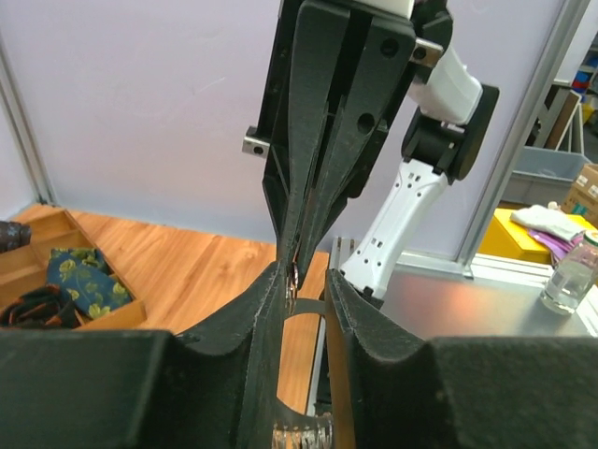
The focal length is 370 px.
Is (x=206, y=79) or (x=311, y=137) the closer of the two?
(x=311, y=137)

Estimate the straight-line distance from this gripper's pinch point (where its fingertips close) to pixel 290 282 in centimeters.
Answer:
1.7

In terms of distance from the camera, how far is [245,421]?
74mm

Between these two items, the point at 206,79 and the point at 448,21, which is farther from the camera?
the point at 206,79

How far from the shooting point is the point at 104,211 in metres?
0.913

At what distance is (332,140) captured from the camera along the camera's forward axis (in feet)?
0.555

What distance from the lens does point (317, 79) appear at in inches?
6.35

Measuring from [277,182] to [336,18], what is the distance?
90 mm

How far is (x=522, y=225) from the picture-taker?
3.918 ft

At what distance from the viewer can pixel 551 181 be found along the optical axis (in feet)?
6.221

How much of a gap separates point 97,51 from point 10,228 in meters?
0.370

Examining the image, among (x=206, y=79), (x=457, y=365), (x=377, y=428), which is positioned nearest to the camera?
(x=457, y=365)

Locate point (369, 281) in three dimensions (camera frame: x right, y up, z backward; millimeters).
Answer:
(88, -72, -499)

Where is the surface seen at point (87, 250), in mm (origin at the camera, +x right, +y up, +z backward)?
(-393, -40, -654)

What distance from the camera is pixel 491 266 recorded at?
32.70 inches

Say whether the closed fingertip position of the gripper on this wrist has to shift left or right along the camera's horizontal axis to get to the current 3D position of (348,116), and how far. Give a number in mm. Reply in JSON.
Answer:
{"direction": "right", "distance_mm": 21}

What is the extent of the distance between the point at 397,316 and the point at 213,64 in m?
0.587

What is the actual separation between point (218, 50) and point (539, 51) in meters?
0.556

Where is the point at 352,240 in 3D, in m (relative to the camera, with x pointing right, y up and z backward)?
(0.113, -0.031, -0.864)

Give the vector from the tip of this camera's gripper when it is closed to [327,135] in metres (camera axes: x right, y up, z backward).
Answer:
(0.012, 0.062, -0.024)

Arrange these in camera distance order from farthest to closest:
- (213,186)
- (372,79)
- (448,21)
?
(213,186)
(448,21)
(372,79)

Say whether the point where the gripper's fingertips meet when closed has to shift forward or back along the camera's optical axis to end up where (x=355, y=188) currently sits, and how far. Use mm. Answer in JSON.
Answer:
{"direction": "forward", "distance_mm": 73}

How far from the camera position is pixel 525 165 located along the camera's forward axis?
80.72 inches

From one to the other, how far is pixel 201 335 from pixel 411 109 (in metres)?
0.697

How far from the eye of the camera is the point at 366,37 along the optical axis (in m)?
0.158

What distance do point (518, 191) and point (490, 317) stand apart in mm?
1538

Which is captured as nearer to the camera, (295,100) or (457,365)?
(457,365)
